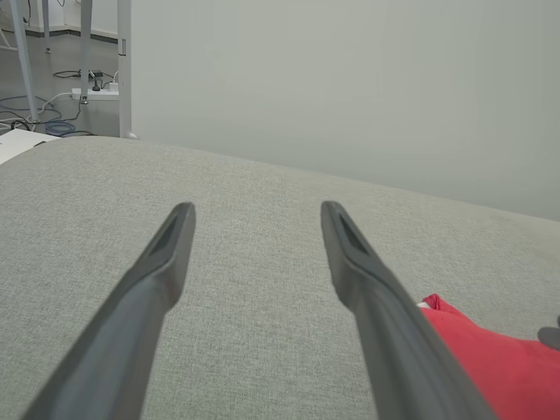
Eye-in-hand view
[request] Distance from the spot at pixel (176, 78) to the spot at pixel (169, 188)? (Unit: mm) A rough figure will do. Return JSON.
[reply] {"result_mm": 402}
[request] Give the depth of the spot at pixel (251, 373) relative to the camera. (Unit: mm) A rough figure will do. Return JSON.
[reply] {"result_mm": 224}
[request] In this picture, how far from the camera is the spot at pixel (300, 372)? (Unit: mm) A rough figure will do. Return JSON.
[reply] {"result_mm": 233}
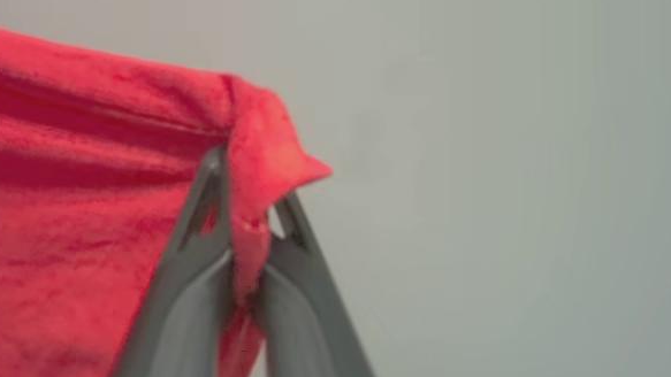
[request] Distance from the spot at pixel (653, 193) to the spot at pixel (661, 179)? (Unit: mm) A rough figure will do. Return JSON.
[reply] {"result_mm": 7}
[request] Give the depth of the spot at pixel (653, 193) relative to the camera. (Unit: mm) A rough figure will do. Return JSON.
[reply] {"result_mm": 288}
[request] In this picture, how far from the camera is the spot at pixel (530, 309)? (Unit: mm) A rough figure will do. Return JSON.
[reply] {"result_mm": 318}
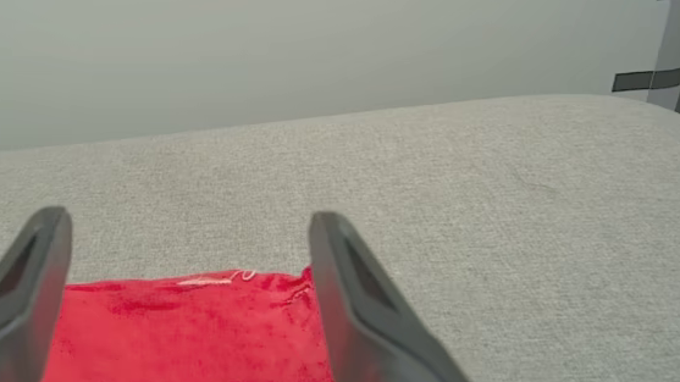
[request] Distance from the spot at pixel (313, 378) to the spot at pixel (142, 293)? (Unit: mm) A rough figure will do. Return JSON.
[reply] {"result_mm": 95}
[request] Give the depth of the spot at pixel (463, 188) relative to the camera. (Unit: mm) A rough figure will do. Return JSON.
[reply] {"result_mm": 390}
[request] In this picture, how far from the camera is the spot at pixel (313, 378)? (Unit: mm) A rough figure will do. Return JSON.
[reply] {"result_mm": 255}
